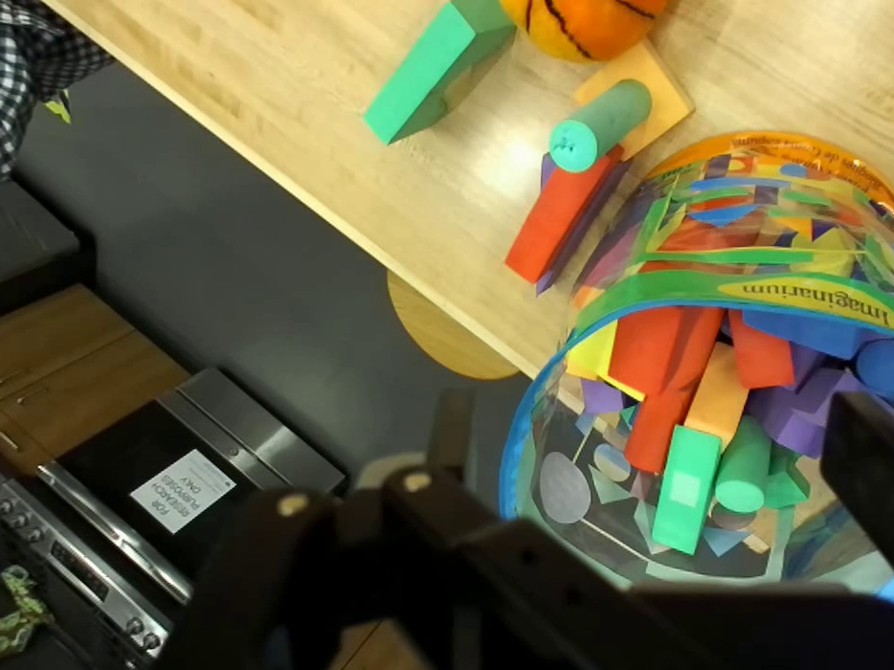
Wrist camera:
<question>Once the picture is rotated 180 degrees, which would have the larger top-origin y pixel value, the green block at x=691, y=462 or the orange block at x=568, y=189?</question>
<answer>The orange block</answer>
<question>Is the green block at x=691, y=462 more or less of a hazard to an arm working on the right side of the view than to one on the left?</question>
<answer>More</answer>
